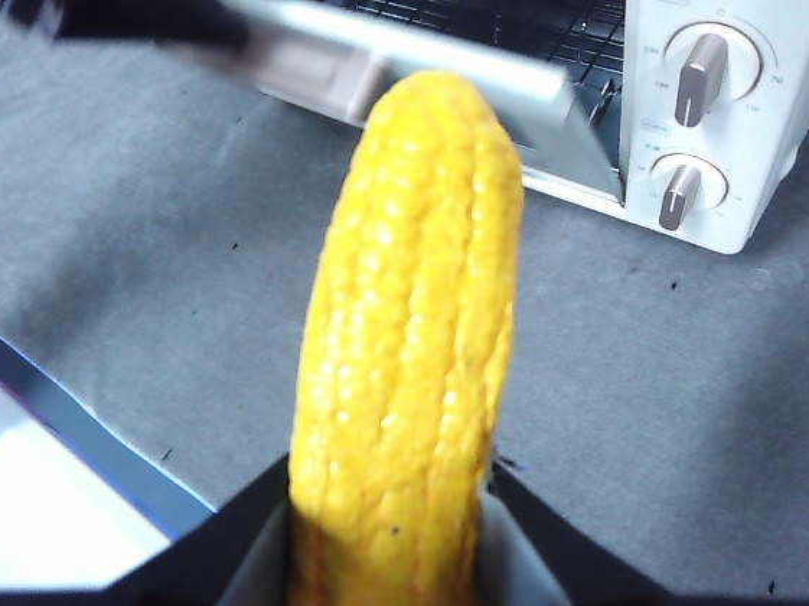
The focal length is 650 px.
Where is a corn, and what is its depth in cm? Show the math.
Pixel: (411, 290)
Edge pixels: (297, 374), (499, 398)
Size in pixels = sqrt((499 - 297)^2 + (398 - 374)^2) = 203 px
True size ≈ 3.3 cm
Depth = focal length * true size / size in pixels = 650 * 3.3 / 203 = 10.6 cm
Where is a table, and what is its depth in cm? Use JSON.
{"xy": [129, 217], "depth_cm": 52.7}
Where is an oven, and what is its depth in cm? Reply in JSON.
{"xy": [736, 143], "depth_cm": 28.0}
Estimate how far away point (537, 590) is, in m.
0.09
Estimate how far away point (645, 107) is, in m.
0.29
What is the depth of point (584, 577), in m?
0.09
